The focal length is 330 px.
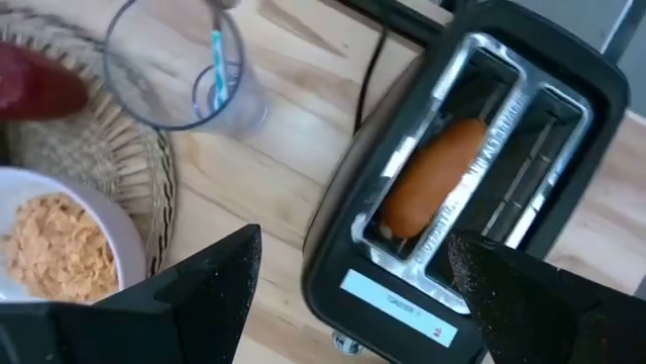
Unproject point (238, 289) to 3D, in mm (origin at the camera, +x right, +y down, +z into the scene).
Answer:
(-23, 27, 85)

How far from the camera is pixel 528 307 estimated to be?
0.232ft

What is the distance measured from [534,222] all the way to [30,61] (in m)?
0.39

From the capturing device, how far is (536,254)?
0.18m

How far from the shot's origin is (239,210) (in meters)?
0.34

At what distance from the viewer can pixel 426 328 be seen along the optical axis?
7.04 inches

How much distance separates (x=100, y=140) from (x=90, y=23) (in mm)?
123

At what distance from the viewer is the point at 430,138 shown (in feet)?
0.62

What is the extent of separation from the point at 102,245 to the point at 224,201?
114mm

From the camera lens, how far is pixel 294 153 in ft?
1.12

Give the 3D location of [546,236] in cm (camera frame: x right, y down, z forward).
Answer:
(12.0, 2.8, 17.9)

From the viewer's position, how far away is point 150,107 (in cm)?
33.5

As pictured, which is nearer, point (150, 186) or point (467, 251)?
point (467, 251)

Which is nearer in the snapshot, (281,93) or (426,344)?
(426,344)

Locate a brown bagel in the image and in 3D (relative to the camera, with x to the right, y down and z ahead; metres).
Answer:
[434, 176], at (0.059, -0.004, 0.179)

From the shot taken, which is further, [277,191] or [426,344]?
[277,191]

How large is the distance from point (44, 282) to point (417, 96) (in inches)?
14.50

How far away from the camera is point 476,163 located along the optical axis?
0.582 ft
